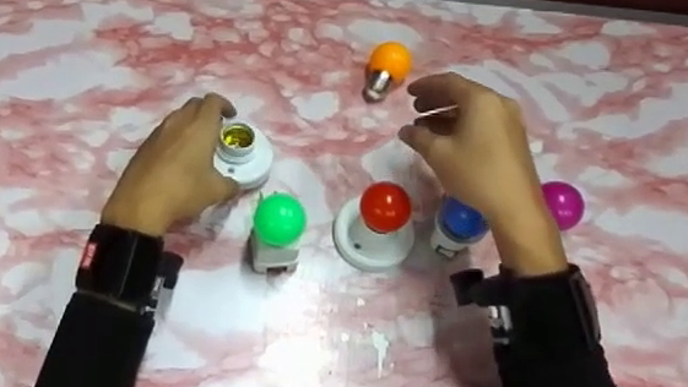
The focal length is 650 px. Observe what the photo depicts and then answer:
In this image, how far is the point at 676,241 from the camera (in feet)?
2.24

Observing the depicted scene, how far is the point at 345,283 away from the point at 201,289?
0.430 ft

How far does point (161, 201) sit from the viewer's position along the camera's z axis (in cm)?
48.2

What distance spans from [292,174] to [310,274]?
106mm

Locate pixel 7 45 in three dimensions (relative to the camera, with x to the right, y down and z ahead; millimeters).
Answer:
(-366, -162, 654)

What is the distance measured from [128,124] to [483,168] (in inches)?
13.98

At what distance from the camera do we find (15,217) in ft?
1.87

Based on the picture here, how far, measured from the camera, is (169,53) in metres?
0.69

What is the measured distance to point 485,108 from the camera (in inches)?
19.79

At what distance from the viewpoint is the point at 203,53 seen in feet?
2.27

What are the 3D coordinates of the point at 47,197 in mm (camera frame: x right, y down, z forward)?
(-283, 4, 584)

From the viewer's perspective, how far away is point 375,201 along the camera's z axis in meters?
0.57

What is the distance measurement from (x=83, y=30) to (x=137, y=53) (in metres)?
0.07

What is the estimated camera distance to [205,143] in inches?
20.53

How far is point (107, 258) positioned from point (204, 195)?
0.318 ft

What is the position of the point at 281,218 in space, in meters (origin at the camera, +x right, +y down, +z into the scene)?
(-0.052, 0.021, 0.537)

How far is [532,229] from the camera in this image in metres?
0.48
